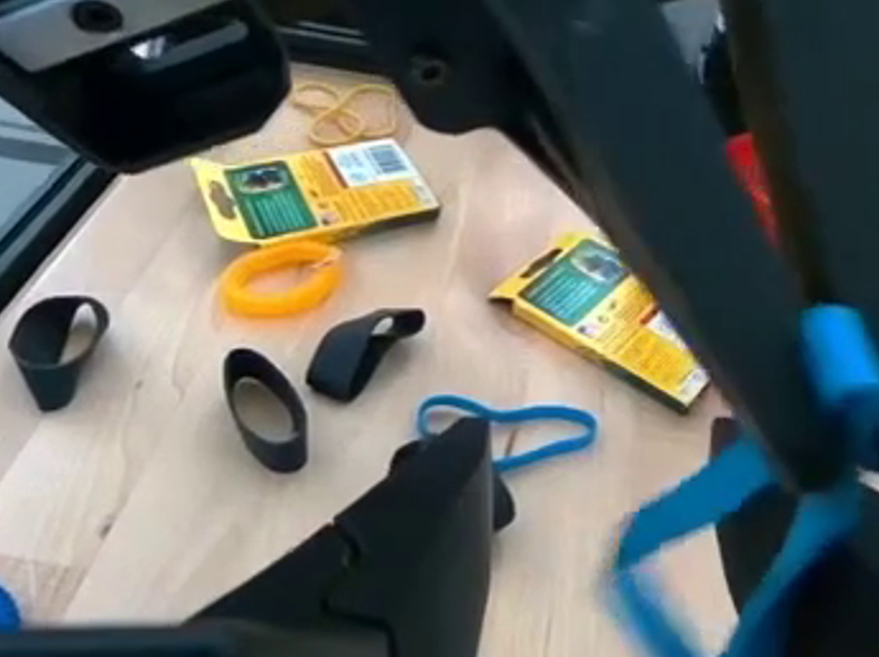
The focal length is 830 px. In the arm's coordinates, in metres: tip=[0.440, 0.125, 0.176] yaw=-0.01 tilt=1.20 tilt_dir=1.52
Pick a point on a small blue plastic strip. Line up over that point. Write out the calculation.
Small blue plastic strip: pixel (852, 383)
Where the gripper would land: (613, 456)
Offset right in the picture ≈ 0.013 m
Offset up in the picture ≈ -0.020 m (measured in the arm's xy plane; from this camera angle, the point appears above the landing spot)
Picture right, in the arm's axes = (cos(yaw), sin(yaw)) = (cos(-0.01), sin(-0.01)) = (1.000, -0.010)
Picture up, in the arm's axes = (-sin(yaw), cos(yaw)) = (0.010, 1.000)
Move = offset right * picture right + offset up * picture up = 0.013 * (1.000, -0.010) + (-0.020) * (0.010, 1.000) = (0.013, -0.020) m
New position = tip + move = (0.440, 0.125) + (0.013, -0.020) = (0.453, 0.105) m
Distance to move = sqrt(0.013^2 + (-0.020)^2) = 0.024 m
Lined up already (within 0.02 m)? 0.024 >= 0.02, so no
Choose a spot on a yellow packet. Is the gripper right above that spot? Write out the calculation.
Yellow packet: pixel (324, 194)
Where the gripper would land: (613, 456)
Offset right in the picture ≈ -0.103 m
Offset up in the picture ≈ 0.294 m
Picture right, in the arm's axes = (cos(yaw), sin(yaw)) = (cos(-0.01), sin(-0.01)) = (1.000, -0.010)
Picture up, in the arm's axes = (-sin(yaw), cos(yaw)) = (0.010, 1.000)
Move = offset right * picture right + offset up * picture up = -0.103 * (1.000, -0.010) + 0.294 * (0.010, 1.000) = (-0.100, 0.295) m
New position = tip + move = (0.440, 0.125) + (-0.100, 0.295) = (0.340, 0.420) m
Distance to move = sqrt((-0.100)^2 + 0.295^2) = 0.311 m
Lined up (within 0.02 m)? 0.311 >= 0.02, so no
